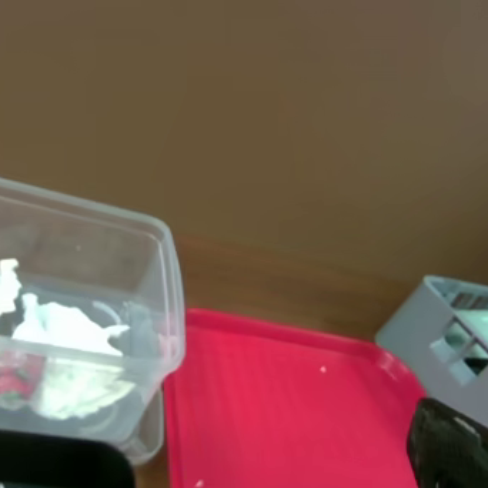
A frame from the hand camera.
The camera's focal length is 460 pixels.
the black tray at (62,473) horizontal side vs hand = left
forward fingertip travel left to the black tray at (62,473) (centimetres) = 13.5
